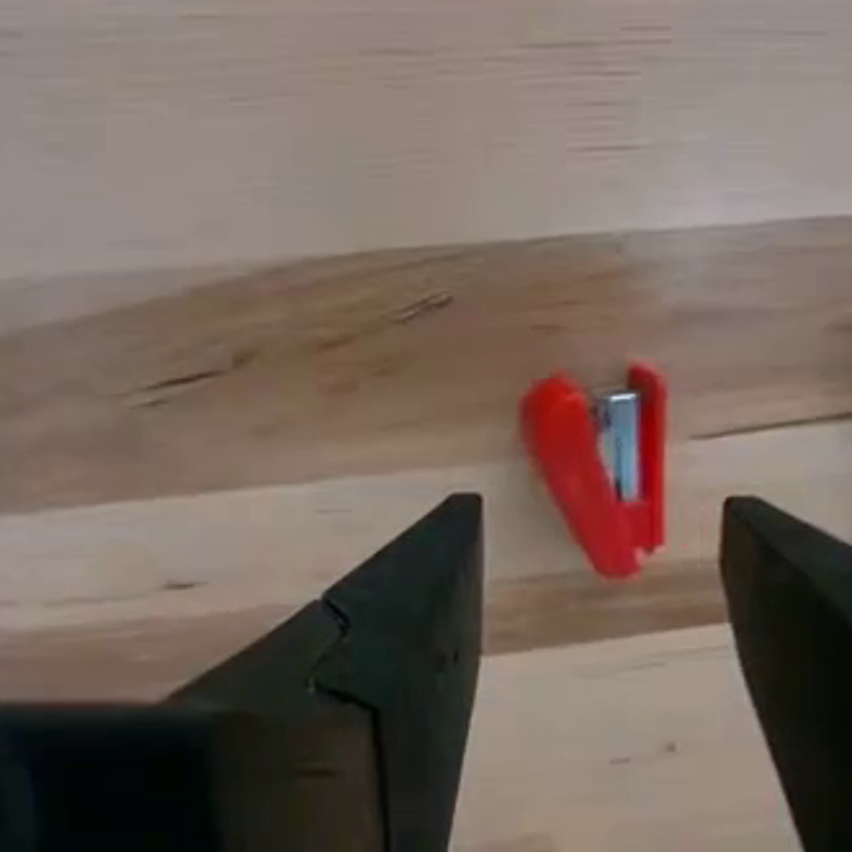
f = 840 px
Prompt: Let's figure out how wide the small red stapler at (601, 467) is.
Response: 1.0 in.

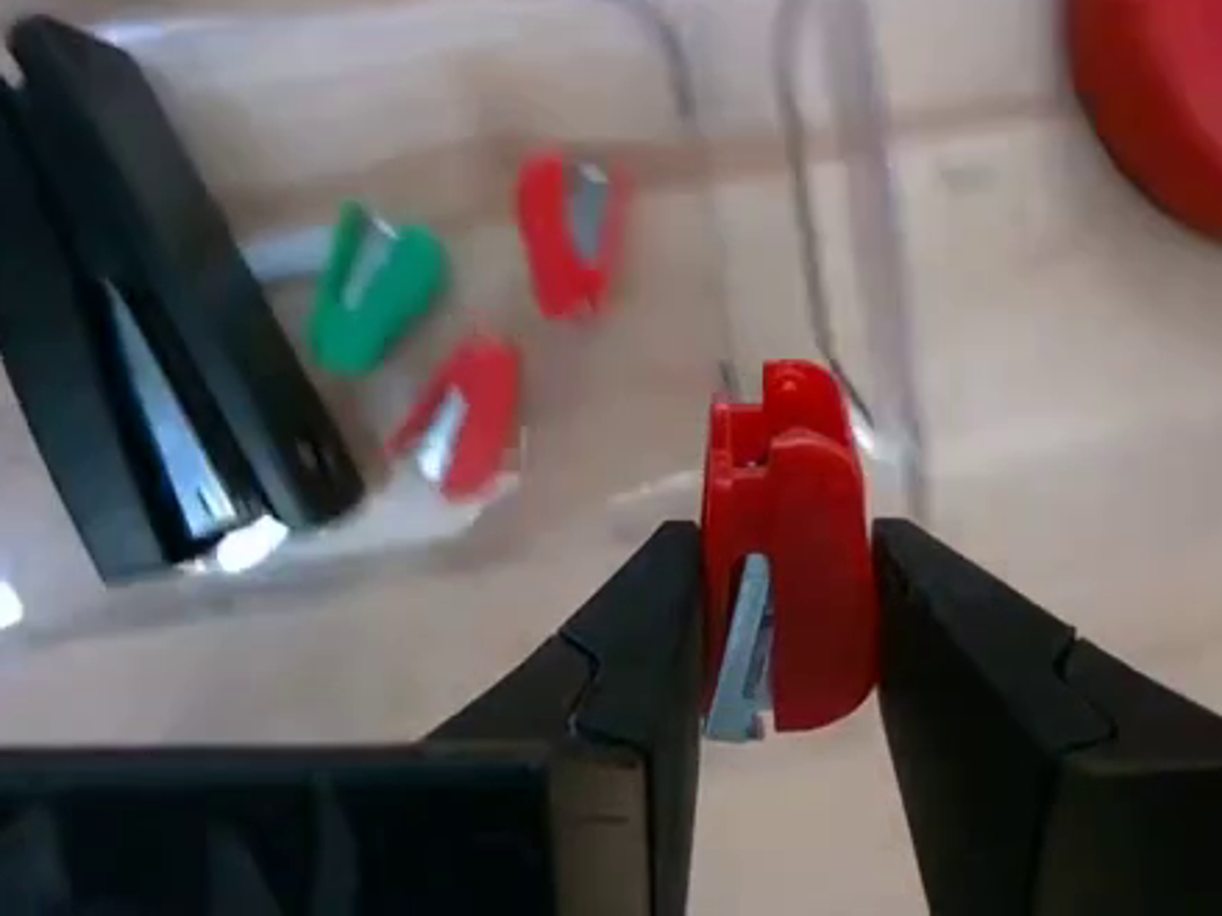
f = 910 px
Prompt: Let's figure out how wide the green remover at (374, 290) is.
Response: 1.0 in.

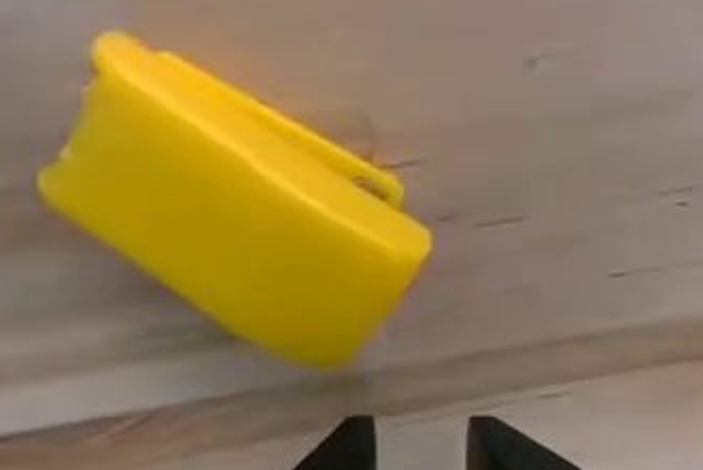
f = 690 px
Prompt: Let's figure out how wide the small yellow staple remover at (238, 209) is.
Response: 0.9 in.

